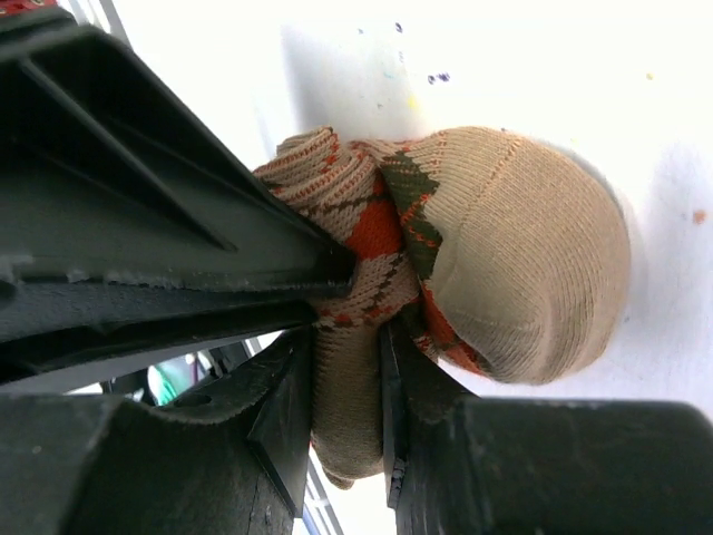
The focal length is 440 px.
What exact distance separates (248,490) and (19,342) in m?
0.047

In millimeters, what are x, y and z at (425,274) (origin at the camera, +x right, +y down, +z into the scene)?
(15, 2, 114)

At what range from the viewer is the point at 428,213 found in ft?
0.338

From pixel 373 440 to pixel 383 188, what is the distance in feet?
0.237

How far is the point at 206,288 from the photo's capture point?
83 mm

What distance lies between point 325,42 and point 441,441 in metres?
0.118

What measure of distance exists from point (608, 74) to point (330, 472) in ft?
0.417

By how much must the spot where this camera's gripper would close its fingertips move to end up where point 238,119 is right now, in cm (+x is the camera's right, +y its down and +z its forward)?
(-4.6, -7.8, 3.0)

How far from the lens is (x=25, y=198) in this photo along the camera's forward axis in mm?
74

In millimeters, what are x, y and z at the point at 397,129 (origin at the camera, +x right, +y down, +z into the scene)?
(9, -38, 124)

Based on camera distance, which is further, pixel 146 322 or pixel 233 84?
pixel 233 84

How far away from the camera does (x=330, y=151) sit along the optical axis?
115 millimetres

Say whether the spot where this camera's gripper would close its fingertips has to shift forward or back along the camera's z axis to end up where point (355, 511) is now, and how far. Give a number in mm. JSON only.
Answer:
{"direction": "forward", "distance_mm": 184}

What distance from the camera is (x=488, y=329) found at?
10.0 cm

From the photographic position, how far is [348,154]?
0.117 m

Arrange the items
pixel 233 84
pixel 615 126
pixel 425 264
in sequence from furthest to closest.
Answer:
pixel 233 84 > pixel 425 264 > pixel 615 126

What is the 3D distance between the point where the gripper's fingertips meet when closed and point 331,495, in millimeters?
272

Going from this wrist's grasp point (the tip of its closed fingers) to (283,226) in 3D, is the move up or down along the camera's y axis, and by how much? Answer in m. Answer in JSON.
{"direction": "up", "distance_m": 0.028}

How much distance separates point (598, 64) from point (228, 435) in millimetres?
89

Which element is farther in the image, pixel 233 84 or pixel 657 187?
pixel 233 84

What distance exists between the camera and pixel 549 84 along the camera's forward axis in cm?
9.0

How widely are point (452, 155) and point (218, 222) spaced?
54 millimetres

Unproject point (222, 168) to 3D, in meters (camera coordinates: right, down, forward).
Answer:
(-0.035, -0.023, 0.105)

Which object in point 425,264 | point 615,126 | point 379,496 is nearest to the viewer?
point 615,126

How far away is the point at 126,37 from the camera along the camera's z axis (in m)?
0.215

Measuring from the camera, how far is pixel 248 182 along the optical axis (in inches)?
4.23

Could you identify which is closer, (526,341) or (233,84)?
(526,341)
